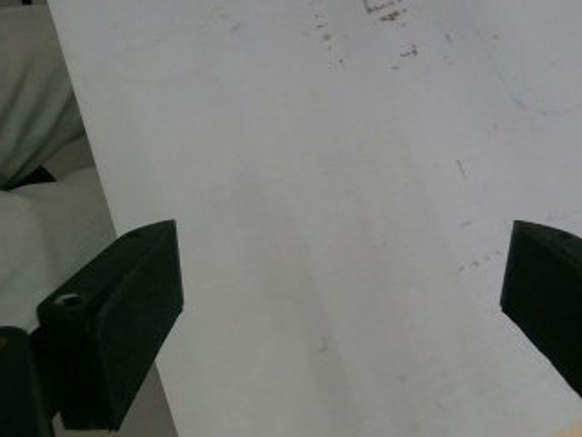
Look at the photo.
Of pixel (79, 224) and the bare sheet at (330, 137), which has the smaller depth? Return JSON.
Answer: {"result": "bare sheet at (330, 137)"}
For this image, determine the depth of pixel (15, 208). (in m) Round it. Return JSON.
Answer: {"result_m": 0.41}
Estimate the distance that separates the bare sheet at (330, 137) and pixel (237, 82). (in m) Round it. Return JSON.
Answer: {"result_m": 0.08}
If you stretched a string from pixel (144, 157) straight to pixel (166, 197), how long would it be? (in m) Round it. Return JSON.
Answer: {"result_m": 0.03}
